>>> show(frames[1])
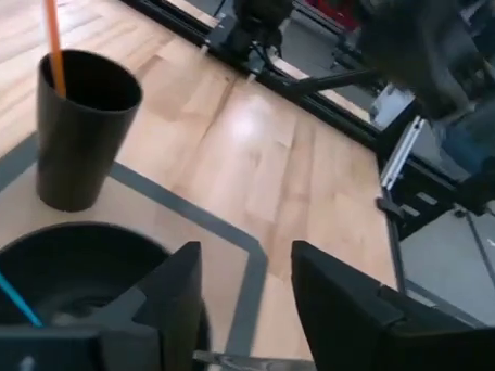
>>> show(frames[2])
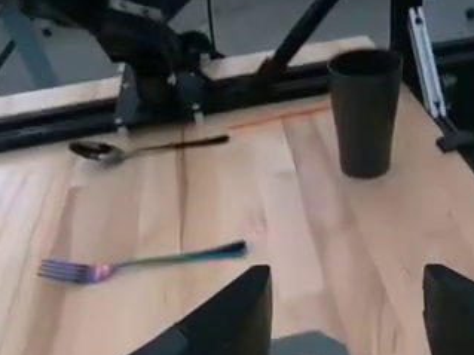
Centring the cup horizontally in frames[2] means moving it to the left.
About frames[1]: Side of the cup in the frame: left.
